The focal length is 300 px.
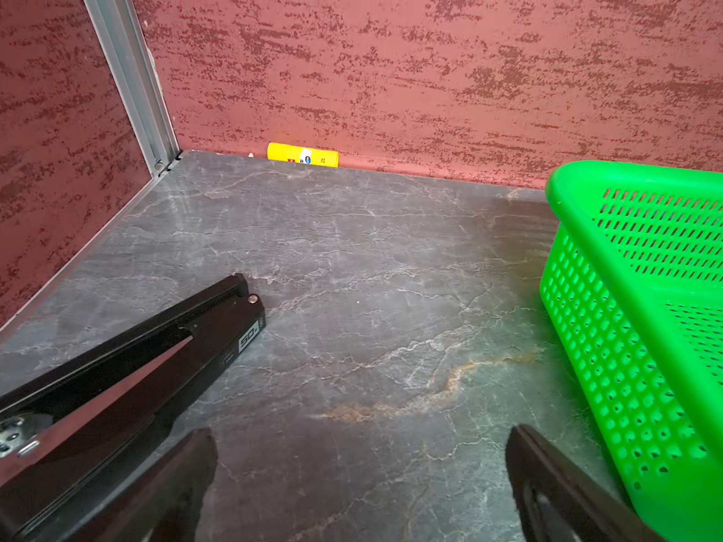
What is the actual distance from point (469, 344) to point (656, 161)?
1.411 ft

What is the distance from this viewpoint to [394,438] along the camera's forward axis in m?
0.184

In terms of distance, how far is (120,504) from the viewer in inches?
2.54

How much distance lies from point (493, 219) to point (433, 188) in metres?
0.083

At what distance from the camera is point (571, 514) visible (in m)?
0.068

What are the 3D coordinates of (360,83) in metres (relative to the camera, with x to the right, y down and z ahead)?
(-0.001, -0.218, 0.377)

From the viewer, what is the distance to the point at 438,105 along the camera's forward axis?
38.9cm

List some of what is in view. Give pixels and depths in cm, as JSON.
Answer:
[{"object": "green basket", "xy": [610, 351], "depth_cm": 17.7}]

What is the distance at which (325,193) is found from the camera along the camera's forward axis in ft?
1.191

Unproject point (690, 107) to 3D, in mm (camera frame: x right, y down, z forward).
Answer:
(410, -191, 379)

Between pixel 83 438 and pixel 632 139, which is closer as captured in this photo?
pixel 83 438

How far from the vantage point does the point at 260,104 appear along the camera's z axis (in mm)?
400

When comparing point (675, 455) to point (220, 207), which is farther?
point (220, 207)

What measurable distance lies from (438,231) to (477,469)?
214 millimetres

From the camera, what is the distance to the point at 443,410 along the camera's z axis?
198mm

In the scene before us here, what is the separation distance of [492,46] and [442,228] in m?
0.205

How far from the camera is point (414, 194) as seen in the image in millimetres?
379
